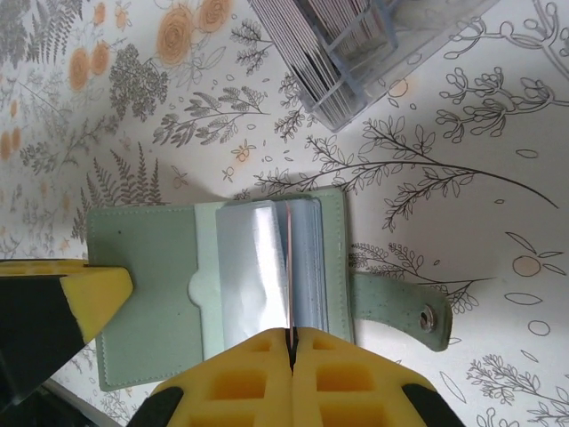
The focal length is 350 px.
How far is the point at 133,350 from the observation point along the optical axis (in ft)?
0.65

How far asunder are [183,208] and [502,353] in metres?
0.17

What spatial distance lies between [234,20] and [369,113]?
0.11 m

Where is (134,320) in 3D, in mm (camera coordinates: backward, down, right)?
(-198, 62, -88)

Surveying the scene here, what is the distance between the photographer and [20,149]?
42.1cm

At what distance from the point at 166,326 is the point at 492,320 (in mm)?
170

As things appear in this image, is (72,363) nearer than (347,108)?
No

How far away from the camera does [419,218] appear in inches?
5.93

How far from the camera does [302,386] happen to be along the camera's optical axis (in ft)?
0.21

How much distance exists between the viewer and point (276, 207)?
16.7 centimetres

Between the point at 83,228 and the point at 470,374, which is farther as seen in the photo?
the point at 83,228

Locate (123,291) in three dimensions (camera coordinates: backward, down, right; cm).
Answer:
(-18.8, 4.3, -8.9)

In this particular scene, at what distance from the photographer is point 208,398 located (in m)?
0.06

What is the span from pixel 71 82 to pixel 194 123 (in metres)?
0.20

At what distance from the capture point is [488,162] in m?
0.14

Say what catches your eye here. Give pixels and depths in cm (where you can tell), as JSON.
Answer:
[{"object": "snap", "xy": [428, 320], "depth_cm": 13.6}, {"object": "red credit card", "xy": [289, 268]}]

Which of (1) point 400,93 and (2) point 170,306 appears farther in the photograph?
(2) point 170,306

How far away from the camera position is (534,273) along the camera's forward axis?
12.7 centimetres
